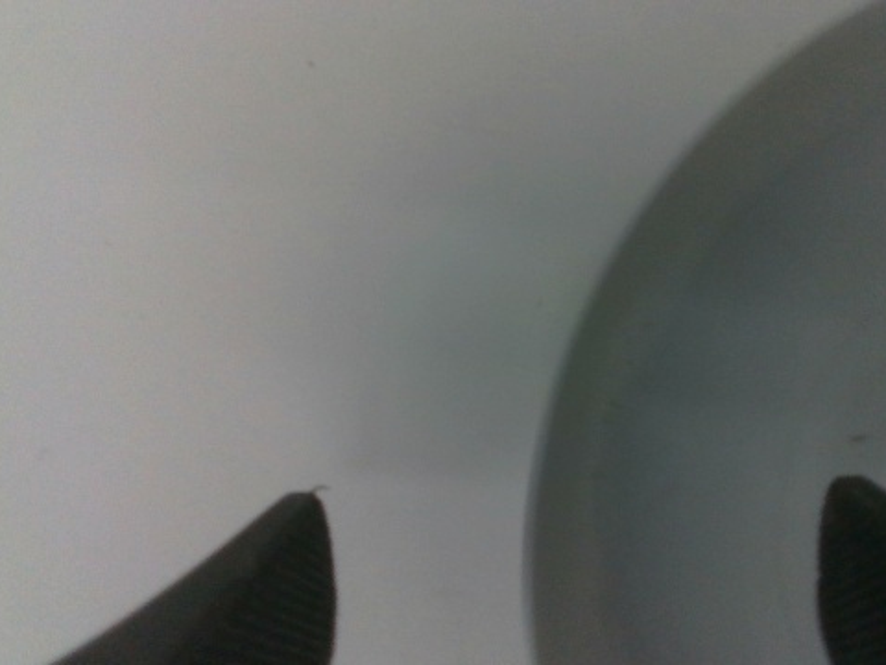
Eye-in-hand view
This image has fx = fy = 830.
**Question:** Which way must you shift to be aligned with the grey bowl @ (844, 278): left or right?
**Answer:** right

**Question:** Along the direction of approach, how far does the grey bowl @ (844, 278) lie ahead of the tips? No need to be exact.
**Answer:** 0.04 m

